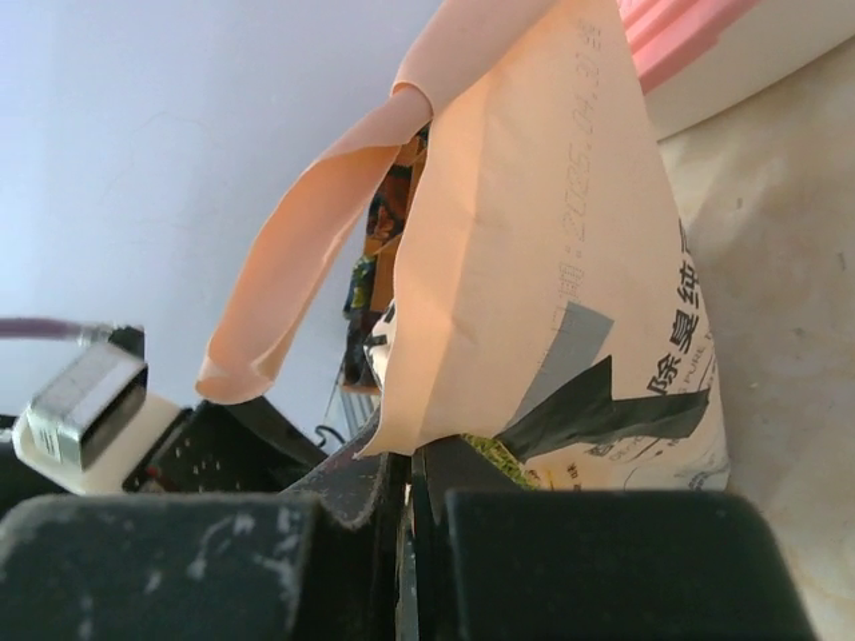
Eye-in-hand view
gripper has to go left to reach the paper bag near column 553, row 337? Reply YES or NO. Answer: NO.
